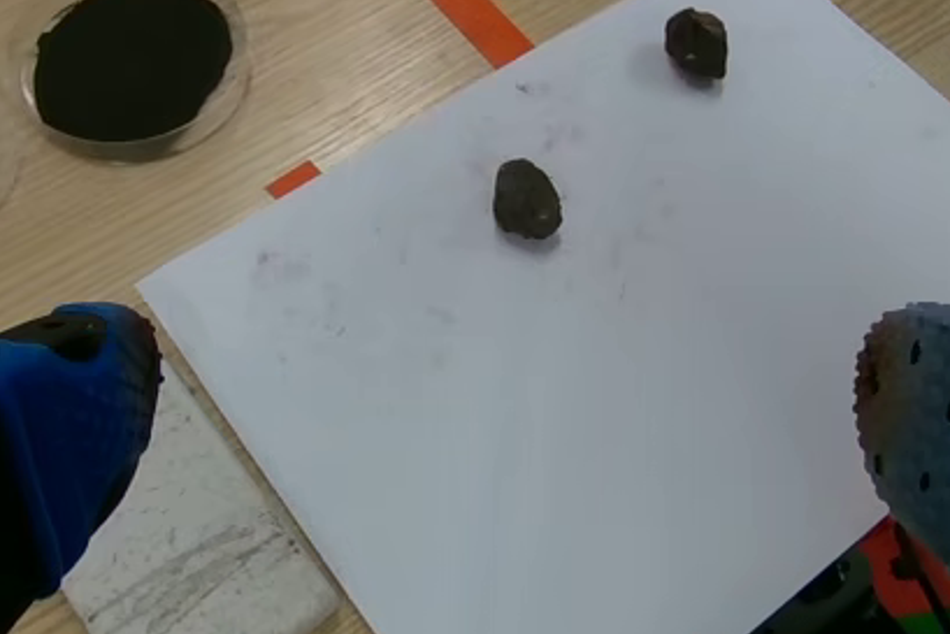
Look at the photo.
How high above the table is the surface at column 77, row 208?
0 millimetres
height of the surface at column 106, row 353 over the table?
190 millimetres
